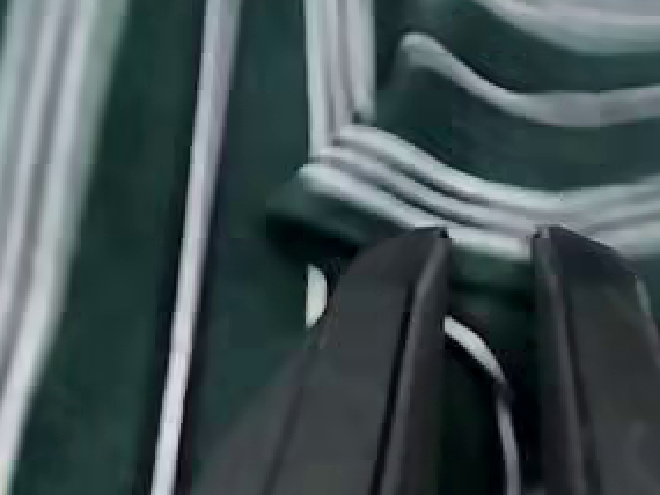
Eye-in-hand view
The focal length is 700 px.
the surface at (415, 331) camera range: 2.8 in
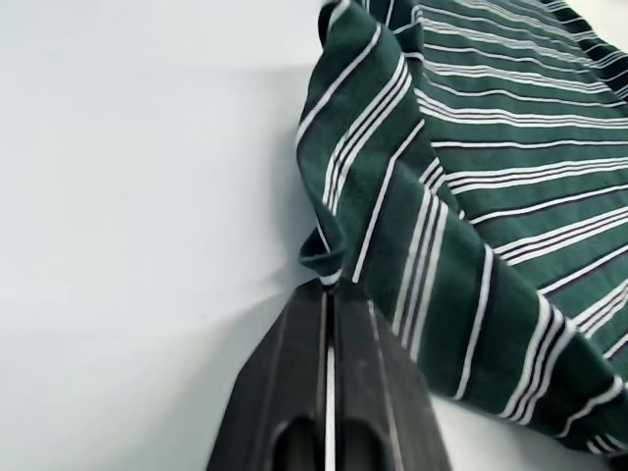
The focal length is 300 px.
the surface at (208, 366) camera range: 3.4 in
